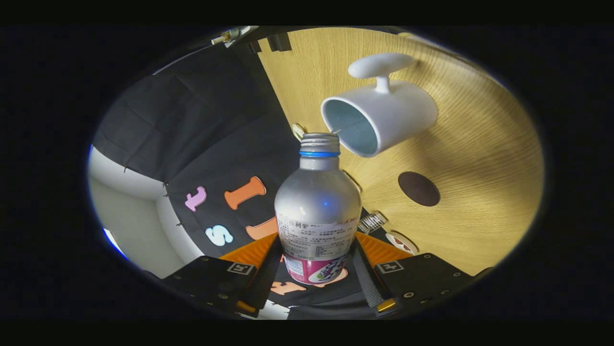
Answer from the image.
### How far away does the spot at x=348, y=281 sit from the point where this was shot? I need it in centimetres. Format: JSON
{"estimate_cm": 62}

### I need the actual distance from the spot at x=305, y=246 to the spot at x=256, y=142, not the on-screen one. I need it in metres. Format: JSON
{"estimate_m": 0.70}

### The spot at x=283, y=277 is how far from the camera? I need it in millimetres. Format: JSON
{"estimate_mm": 627}

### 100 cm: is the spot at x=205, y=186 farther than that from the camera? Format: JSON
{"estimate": false}

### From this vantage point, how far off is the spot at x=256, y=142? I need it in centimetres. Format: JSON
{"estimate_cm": 70}

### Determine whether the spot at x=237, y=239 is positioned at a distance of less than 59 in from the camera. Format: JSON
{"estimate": true}

